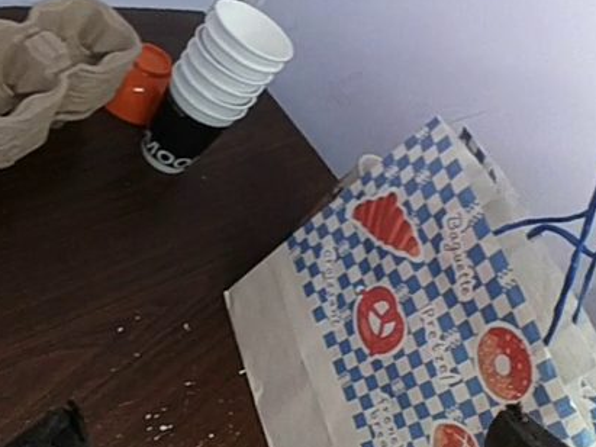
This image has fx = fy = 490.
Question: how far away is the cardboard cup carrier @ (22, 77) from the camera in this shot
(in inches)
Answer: It's 14 inches away.

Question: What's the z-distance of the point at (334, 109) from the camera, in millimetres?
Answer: I'd estimate 795 millimetres.

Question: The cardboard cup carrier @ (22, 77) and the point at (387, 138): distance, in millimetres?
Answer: ~551 millimetres

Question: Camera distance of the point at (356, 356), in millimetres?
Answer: Close to 367 millimetres.

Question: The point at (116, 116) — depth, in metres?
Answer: About 0.53 metres.

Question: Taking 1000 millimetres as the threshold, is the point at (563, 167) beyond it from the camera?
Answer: No

